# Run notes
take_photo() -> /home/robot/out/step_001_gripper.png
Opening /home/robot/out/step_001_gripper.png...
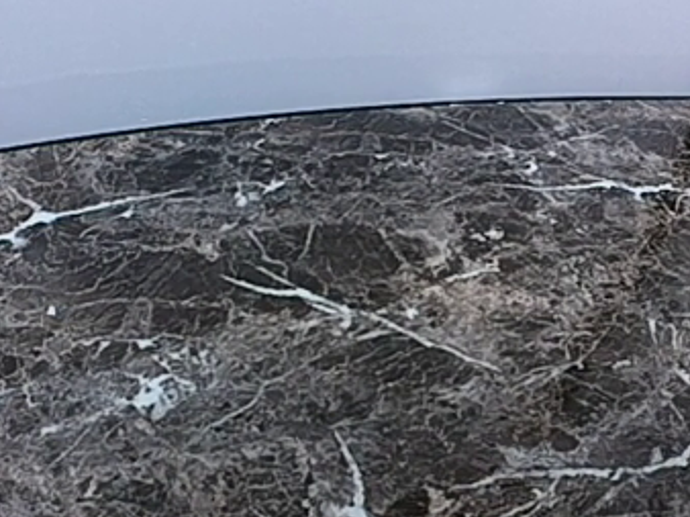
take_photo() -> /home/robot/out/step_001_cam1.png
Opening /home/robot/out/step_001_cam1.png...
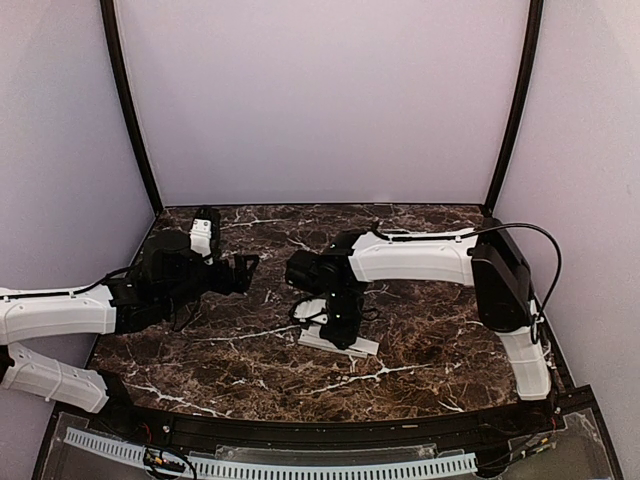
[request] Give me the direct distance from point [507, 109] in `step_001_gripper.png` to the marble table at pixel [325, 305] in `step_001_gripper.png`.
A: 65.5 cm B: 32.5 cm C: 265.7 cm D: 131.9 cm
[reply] B
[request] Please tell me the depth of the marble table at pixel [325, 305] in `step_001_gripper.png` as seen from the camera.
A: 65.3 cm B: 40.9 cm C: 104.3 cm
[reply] B
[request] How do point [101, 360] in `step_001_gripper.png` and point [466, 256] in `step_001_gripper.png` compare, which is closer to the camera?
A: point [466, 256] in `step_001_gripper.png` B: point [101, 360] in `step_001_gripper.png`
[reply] B
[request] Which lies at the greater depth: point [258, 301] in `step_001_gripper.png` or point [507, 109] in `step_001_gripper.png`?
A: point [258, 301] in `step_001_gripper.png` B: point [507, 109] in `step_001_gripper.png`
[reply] B
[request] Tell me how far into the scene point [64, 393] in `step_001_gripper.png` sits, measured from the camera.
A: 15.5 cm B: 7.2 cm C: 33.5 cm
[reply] C
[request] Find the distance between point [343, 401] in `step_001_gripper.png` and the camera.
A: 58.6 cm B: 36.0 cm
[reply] B
